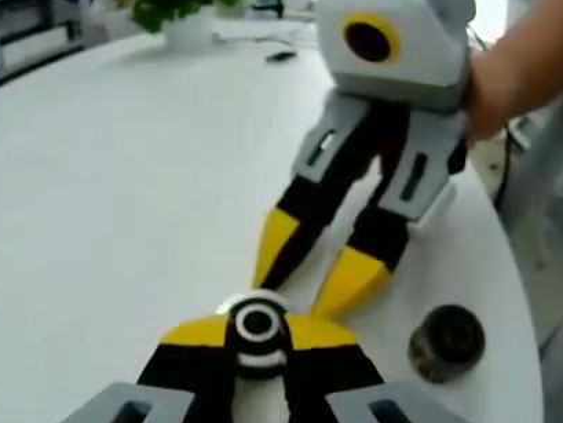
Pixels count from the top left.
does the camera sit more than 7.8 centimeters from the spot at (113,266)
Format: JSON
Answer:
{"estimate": true}
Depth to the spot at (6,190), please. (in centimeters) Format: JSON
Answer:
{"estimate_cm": 20}
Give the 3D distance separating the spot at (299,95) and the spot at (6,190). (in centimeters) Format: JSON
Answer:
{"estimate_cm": 40}
